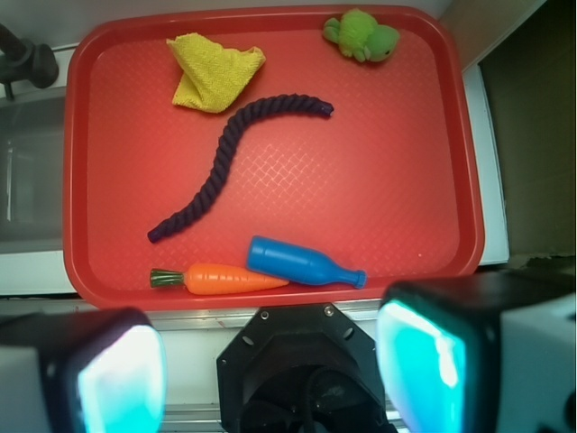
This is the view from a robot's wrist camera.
<question>What margin of depth does the point at [271, 49] have over the point at [253, 246]?</question>
<answer>About 1.6 inches</answer>
<question>Work out how far the point at [388, 232] is from the camera's viewpoint.</question>
<answer>About 11.5 inches</answer>
<question>What depth does the camera see the point at [337, 115] at?</question>
<answer>About 11.8 inches</answer>
<question>does the camera sit more than 9 inches from the point at [295, 153]
Answer yes or no.</question>
<answer>Yes</answer>
